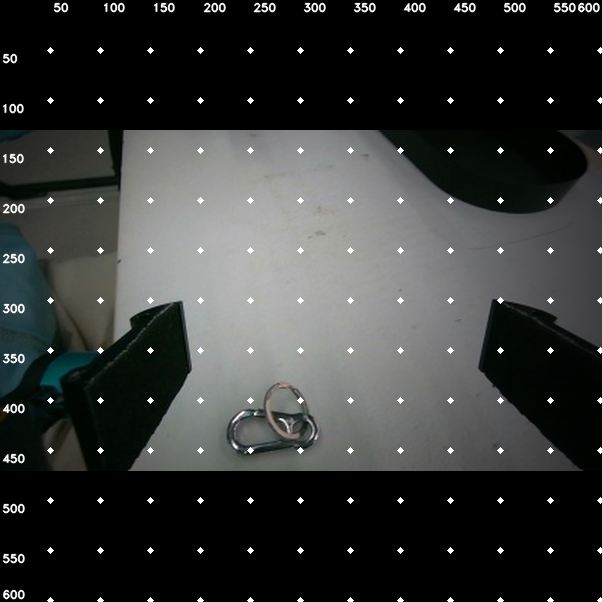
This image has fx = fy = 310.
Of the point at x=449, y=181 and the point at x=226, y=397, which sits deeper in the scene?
point at x=449, y=181
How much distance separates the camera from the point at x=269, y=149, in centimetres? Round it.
35
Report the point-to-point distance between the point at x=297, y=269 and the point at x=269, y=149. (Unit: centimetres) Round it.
19
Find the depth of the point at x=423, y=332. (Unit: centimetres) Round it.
21
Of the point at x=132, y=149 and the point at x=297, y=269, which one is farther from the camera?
point at x=132, y=149
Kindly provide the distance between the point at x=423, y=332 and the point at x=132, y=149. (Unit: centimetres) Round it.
36
